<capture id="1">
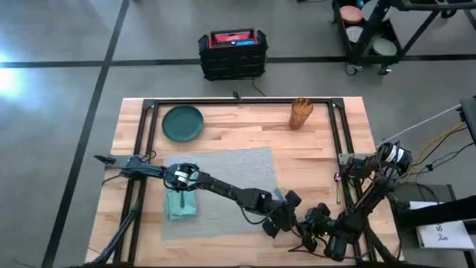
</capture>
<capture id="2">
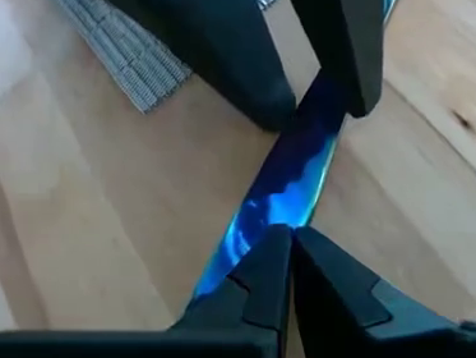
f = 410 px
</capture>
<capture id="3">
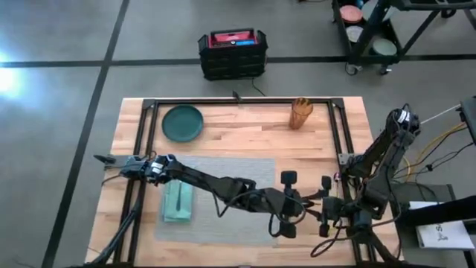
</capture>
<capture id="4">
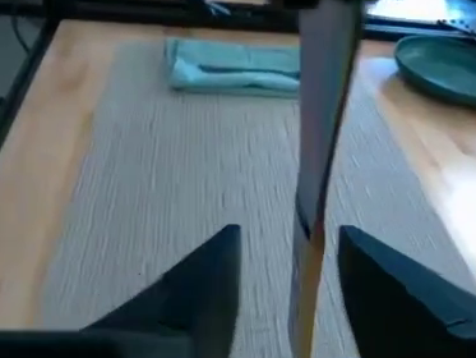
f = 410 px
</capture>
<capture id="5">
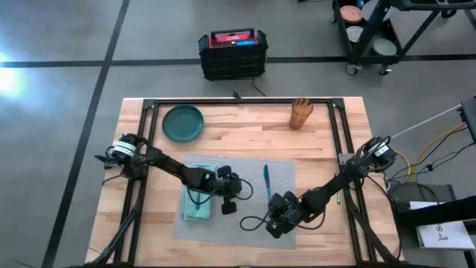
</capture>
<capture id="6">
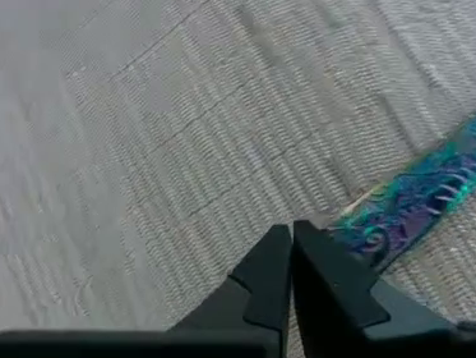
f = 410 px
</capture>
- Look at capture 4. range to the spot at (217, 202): 40.5 cm
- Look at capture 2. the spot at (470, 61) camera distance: 10.8 cm
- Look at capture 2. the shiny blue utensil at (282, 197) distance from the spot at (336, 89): 3.5 cm
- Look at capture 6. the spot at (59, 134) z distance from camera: 14.7 cm
